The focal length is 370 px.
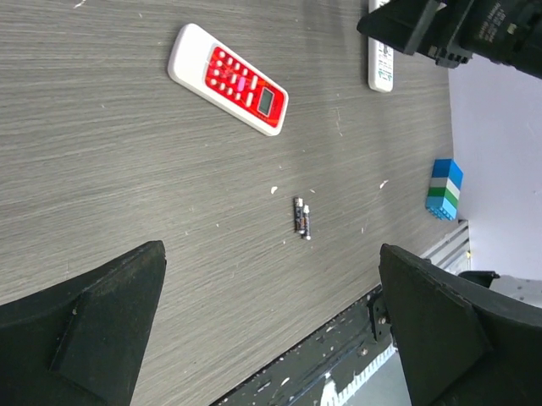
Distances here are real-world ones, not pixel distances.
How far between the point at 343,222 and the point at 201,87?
0.884ft

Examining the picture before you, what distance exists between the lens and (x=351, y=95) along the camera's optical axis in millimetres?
507

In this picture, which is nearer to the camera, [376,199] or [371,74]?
[371,74]

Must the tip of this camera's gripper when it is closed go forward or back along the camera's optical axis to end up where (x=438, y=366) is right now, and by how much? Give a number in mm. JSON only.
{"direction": "back", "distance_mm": 55}

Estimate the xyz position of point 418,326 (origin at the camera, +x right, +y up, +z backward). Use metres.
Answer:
(0.044, -0.036, -0.106)

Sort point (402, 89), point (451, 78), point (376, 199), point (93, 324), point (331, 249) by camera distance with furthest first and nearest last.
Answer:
point (451, 78)
point (402, 89)
point (376, 199)
point (331, 249)
point (93, 324)

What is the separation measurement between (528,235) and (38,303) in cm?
85.4

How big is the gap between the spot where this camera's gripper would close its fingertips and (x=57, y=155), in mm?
203

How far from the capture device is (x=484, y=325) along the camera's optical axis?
0.07 meters

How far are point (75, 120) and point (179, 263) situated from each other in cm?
14.6

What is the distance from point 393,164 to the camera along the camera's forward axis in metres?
0.59

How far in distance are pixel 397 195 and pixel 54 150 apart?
49.5 centimetres

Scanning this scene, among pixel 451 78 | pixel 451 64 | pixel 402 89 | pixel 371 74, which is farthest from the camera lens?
pixel 451 78

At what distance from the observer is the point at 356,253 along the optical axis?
0.52 metres

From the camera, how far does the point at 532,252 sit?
72.1 cm

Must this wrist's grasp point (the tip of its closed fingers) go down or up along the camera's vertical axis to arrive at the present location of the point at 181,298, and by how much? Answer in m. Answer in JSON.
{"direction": "down", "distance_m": 0.069}

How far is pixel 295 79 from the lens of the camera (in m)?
0.43

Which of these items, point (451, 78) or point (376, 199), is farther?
point (451, 78)

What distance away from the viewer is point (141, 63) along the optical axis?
0.31 m

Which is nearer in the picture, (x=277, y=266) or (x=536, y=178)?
(x=277, y=266)

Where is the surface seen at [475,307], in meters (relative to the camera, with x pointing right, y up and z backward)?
(0.045, -0.023, -0.079)

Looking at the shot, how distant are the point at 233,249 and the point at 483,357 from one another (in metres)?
0.31

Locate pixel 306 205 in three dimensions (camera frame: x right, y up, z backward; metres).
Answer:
(0.045, -0.003, -0.451)

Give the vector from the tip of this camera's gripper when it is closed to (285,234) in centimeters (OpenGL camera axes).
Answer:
(1.8, -1.8, -27.8)

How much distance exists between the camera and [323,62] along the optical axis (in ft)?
1.53

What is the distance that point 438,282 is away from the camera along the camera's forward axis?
9.7cm

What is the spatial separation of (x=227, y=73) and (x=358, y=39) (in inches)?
10.29
